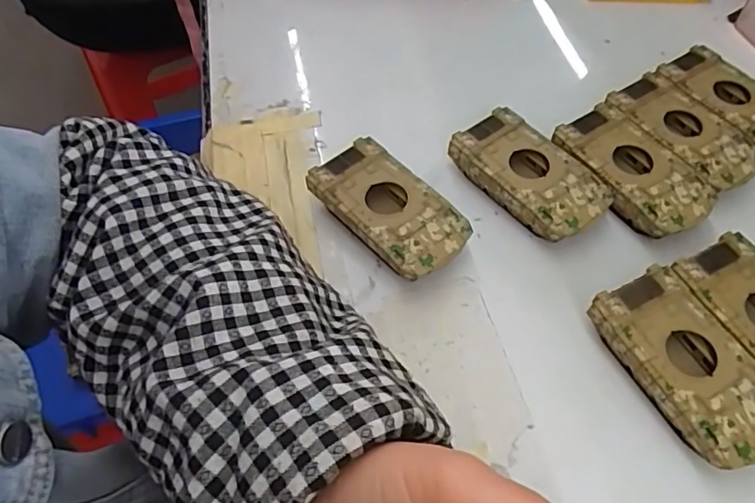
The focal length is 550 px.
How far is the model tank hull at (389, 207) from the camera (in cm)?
32.5
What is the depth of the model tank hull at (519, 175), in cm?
34.1
